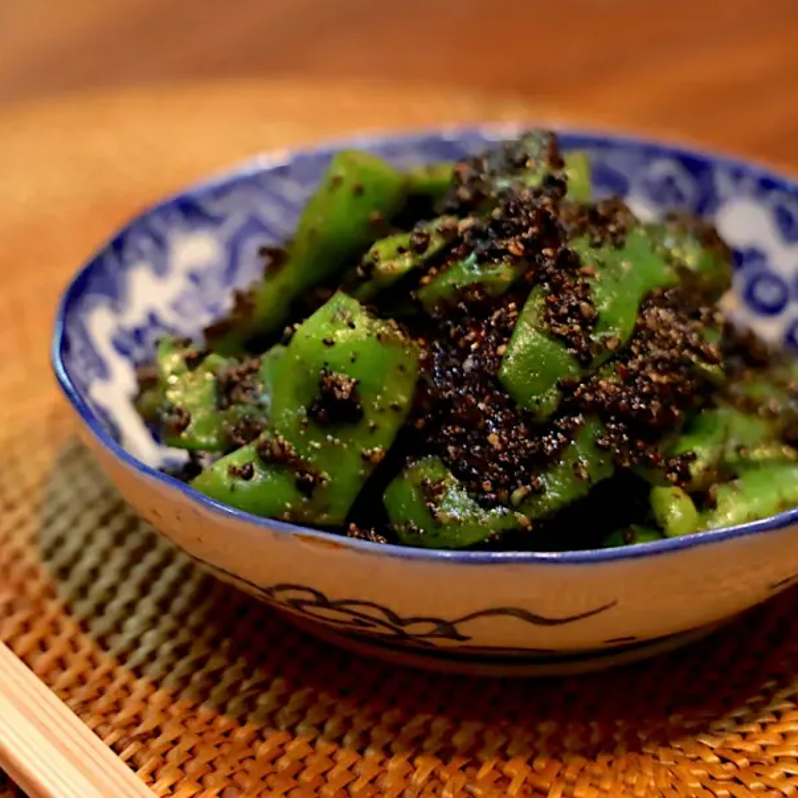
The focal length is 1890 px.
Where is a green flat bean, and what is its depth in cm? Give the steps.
Position in the image: (322, 420)
Opposite edges: (258, 515), (388, 322)
Apparent size = √((388 − 258)² + (515 − 322)²) = 233 px
True size ≈ 3.5 cm
Depth = focal length × true size / apparent size = 1890 × 3.5 / 233 = 28.4 cm
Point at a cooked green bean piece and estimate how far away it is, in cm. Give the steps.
Position in the image: (471, 524)
Opposite edges: (389, 519), (614, 469)
Apparent size = √((614 − 389)² + (519 − 469)²) = 230 px
True size ≈ 3.4 cm
Depth = focal length × true size / apparent size = 1890 × 3.4 / 230 = 27.9 cm
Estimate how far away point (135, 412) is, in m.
0.340
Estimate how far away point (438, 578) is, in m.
0.265
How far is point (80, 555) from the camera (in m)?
0.338
